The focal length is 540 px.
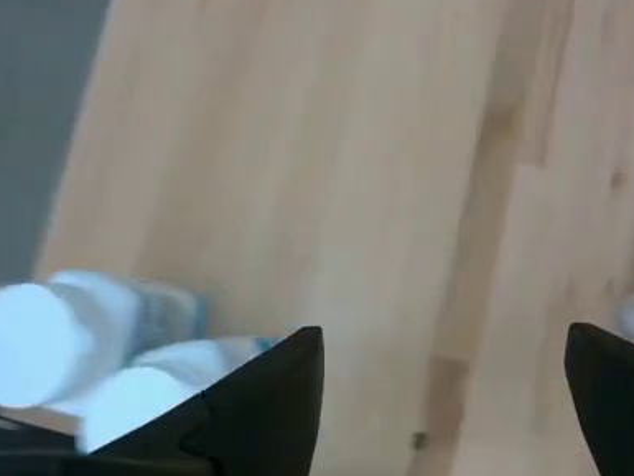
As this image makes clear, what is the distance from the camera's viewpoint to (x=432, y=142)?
241mm

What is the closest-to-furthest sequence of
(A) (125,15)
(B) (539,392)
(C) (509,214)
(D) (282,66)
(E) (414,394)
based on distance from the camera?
(E) (414,394) < (D) (282,66) < (A) (125,15) < (B) (539,392) < (C) (509,214)

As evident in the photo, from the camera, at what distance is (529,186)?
0.368 m

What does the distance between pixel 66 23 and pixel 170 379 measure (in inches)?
63.68

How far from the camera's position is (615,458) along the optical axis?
0.079 metres

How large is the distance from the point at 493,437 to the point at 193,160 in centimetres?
26.3

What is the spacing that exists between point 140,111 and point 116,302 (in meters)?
0.114

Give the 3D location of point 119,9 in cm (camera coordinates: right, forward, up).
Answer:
(-9.8, 29.0, 11.6)

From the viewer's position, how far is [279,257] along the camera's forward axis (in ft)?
0.819

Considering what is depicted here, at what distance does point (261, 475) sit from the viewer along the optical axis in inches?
2.84

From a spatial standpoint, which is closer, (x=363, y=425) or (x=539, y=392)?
(x=363, y=425)

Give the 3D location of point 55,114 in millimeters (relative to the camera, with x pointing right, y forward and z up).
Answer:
(-672, 1509, 320)

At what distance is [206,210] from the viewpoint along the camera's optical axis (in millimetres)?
261

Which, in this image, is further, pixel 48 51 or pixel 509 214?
pixel 48 51

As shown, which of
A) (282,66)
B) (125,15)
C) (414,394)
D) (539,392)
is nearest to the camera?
(414,394)

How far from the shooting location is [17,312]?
182 mm

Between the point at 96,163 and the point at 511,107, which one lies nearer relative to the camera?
the point at 96,163

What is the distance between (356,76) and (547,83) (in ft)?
0.647

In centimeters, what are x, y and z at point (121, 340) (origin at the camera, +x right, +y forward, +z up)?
(-6.7, 19.5, -3.6)

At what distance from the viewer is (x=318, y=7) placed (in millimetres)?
264

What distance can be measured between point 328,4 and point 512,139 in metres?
0.182

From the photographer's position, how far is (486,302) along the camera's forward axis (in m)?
0.364

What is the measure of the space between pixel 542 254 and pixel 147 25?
280 mm
